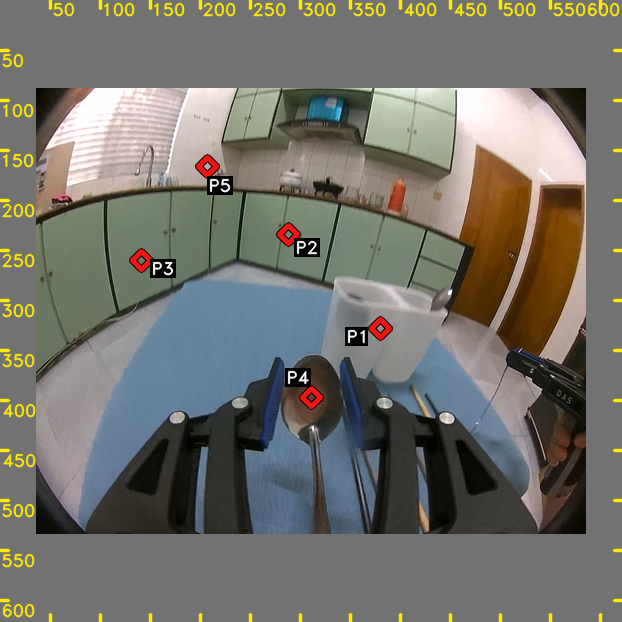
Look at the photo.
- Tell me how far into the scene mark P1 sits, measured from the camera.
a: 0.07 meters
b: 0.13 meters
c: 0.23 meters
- c
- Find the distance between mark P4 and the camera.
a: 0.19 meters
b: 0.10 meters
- b
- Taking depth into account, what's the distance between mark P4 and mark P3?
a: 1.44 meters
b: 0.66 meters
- a
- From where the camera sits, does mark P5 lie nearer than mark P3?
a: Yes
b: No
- b
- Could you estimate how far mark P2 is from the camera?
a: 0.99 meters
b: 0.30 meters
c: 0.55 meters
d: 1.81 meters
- d
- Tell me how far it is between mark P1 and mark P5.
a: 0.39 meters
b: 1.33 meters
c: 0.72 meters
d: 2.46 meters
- d
